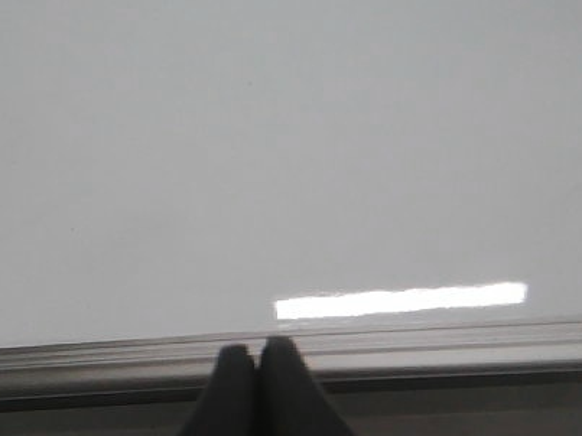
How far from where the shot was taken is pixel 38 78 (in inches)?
12.71

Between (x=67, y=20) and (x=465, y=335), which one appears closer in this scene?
(x=465, y=335)

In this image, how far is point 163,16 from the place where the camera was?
0.321 m

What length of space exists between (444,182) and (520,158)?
0.033m

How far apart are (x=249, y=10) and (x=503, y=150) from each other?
0.128 m

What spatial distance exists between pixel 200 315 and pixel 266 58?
0.118 m

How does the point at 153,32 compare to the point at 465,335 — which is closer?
the point at 465,335

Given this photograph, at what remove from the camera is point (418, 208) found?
0.305m

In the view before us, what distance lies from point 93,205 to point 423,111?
0.498ft

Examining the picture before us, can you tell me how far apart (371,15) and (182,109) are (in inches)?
3.70

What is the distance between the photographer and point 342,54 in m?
0.314

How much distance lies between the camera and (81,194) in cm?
31.4

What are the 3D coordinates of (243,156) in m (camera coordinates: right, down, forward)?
(-0.021, -0.027, 0.312)

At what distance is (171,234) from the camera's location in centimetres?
30.9

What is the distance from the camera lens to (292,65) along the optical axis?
1.032ft

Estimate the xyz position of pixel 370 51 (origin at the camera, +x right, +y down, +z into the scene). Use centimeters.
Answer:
(3.5, -7.4, 31.3)

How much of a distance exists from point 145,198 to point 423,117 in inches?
5.02

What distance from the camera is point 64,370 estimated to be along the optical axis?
11.89 inches

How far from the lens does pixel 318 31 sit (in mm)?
315

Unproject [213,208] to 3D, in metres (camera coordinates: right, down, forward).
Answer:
(-0.034, -0.004, 0.310)
